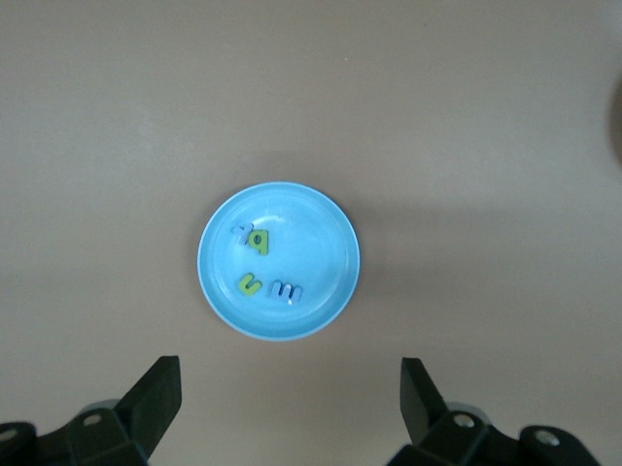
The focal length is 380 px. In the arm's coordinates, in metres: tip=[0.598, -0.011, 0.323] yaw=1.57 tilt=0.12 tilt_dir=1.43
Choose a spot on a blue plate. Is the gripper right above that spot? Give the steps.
Blue plate: at (279, 257)
Where the gripper would land: (277, 259)
Error right in the picture ~ 0.003 m
Error up in the picture ~ 0.003 m
Picture right, in the arm's axes = (cos(yaw), sin(yaw)) = (cos(1.57), sin(1.57)) = (0.001, 1.000)
Picture up, in the arm's axes = (-sin(yaw), cos(yaw)) = (-1.000, 0.001)
Move = error right * picture right + error up * picture up = 0.003 * (0.001, 1.000) + 0.003 * (-1.000, 0.001) = (-0.003, 0.003) m
New position = tip + move = (0.598, -0.011) + (-0.003, 0.003) = (0.595, -0.008) m
Distance to move = sqrt((-0.003)**2 + 0.003**2) = 0.004 m
Lined up (within 0.02 m)? 0.004 < 0.02, so yes
